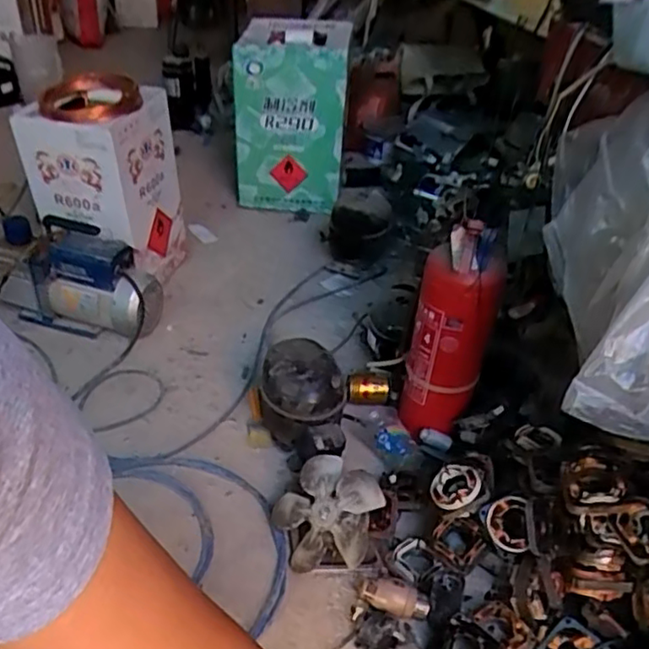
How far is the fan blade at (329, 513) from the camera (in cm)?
101.0
